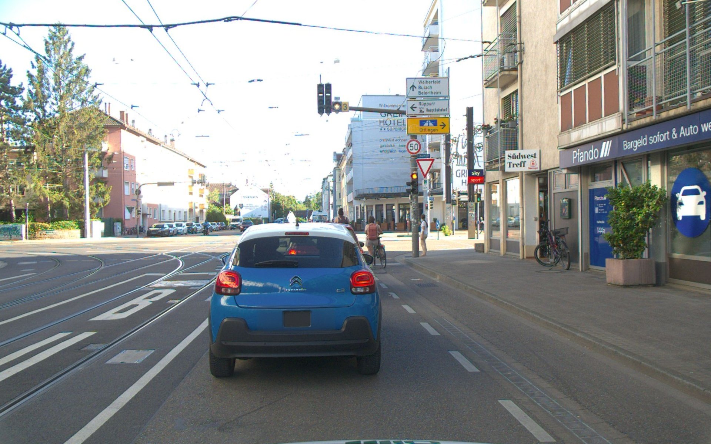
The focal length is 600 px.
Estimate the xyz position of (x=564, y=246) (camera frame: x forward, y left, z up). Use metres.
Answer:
(15.26, -5.20, -0.69)

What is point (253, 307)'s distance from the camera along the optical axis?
5.50m

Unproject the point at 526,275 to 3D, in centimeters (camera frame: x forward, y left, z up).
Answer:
(1414, -389, -129)

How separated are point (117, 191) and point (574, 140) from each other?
63.7 metres

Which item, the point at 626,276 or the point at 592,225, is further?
the point at 592,225

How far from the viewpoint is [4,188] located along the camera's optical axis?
219 feet

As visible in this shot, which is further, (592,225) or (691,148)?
(592,225)

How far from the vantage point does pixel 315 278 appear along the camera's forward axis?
564 cm

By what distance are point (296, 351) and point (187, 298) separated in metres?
7.10

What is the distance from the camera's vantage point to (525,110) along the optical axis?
18.8m

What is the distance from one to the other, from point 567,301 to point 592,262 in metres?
5.31

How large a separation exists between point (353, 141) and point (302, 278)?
227 feet

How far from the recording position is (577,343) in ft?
24.1

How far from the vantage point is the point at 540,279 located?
13.3 metres

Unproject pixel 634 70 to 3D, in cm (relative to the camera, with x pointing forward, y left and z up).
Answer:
(1147, -525, 272)

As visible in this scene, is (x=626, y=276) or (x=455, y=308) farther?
(x=626, y=276)

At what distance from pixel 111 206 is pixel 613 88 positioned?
6557 centimetres

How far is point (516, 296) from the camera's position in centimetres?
1084

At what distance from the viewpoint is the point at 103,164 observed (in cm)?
6835

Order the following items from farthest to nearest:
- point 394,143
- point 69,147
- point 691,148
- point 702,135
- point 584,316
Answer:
point 394,143 > point 69,147 > point 691,148 > point 702,135 > point 584,316

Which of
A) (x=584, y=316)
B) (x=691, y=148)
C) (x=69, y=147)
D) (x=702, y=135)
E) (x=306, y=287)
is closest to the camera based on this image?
(x=306, y=287)

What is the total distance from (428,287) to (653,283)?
4727 millimetres

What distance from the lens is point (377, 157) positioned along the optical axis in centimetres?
7413
